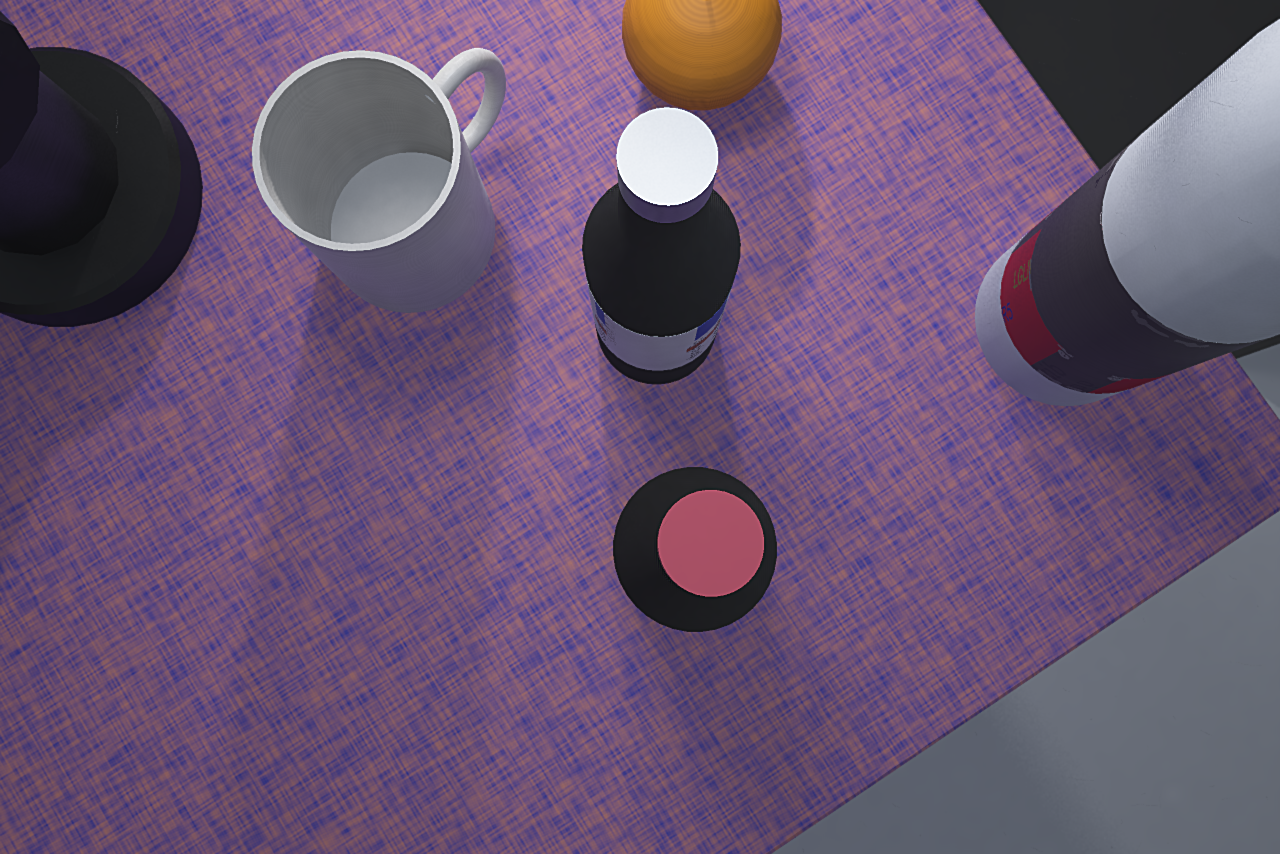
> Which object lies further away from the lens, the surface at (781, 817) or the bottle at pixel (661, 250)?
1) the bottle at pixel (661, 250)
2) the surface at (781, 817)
2
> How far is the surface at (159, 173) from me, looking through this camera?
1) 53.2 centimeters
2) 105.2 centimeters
1
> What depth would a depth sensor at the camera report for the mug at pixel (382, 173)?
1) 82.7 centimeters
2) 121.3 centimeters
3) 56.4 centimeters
3
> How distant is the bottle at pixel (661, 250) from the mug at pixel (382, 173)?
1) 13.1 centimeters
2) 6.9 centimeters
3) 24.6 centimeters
3
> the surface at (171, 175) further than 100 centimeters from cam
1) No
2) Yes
1
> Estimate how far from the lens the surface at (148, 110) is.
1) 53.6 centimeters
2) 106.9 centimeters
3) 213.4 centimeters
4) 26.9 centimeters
1
